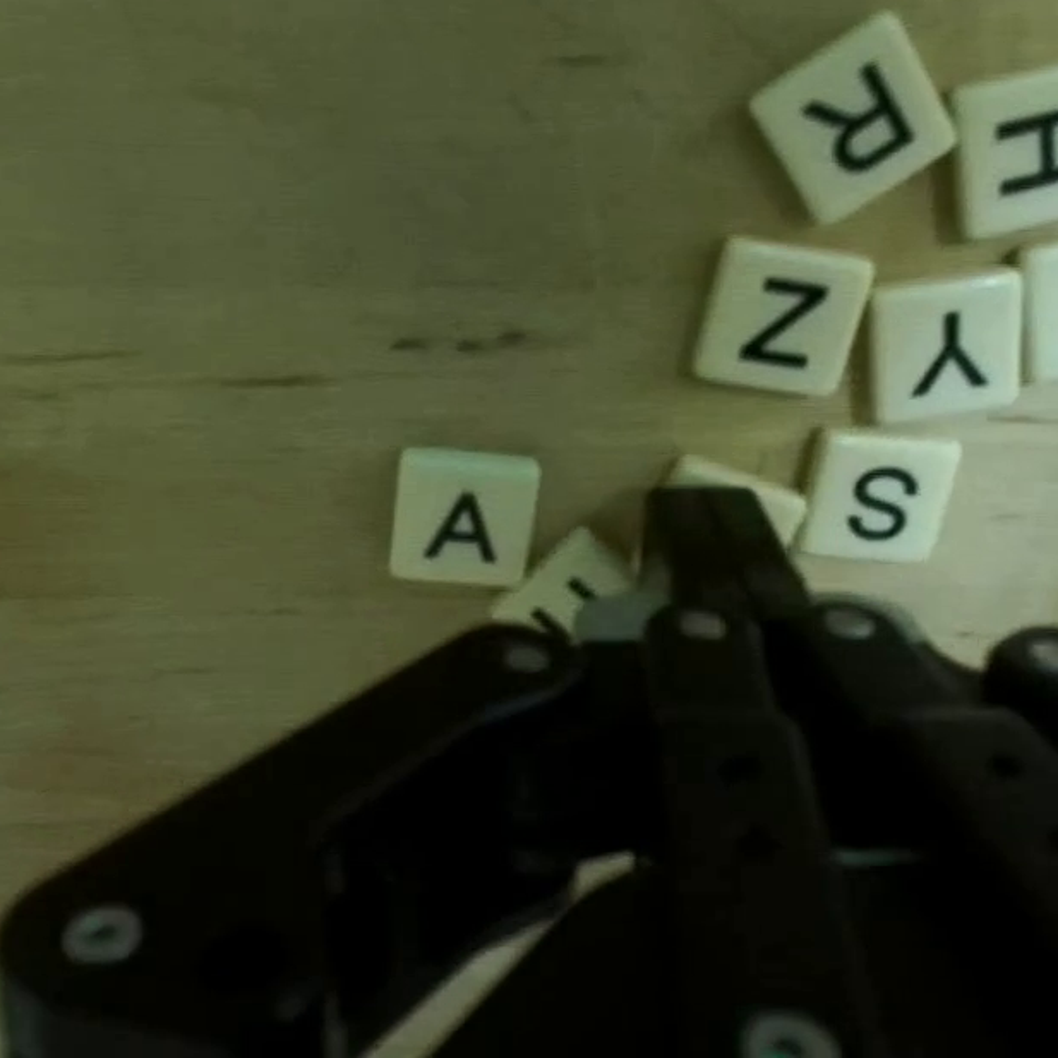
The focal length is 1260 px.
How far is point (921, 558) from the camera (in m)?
0.178
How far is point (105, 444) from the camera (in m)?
0.169
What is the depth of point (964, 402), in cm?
16.5
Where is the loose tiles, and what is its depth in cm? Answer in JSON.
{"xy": [784, 314], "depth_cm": 15.9}
